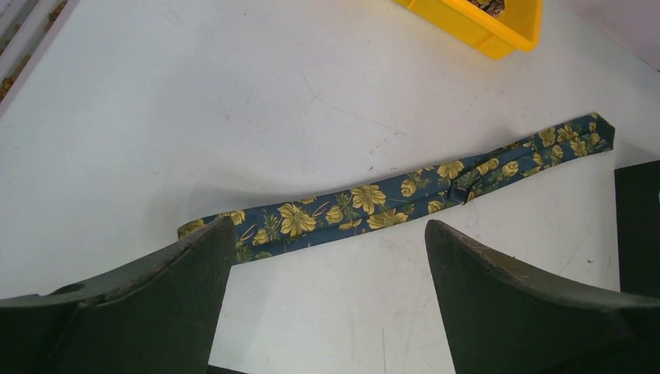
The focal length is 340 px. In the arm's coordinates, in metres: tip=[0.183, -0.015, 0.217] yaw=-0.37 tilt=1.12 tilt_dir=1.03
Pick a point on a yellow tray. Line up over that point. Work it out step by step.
Yellow tray: at (498, 35)
Where the gripper would land: (262, 245)
Gap right in the image ≈ 0.302 m
Gap up in the image ≈ 0.287 m
Image right, in the arm's axes = (cos(yaw), sin(yaw)) = (cos(-0.37), sin(-0.37)) = (0.932, -0.362)
Image up, in the arm's axes = (-sin(yaw), cos(yaw)) = (0.362, 0.932)
Move = gap right × image right + gap up × image up = 0.302 × (0.932, -0.362) + 0.287 × (0.362, 0.932) = (0.385, 0.158) m
Goal = tip + move = (0.183, -0.015) + (0.385, 0.158) = (0.568, 0.143) m
Length of the move = √(0.385² + 0.158²) = 0.416 m
Lined up before the move (within 0.02 m)? 0.416 ≥ 0.02, so no
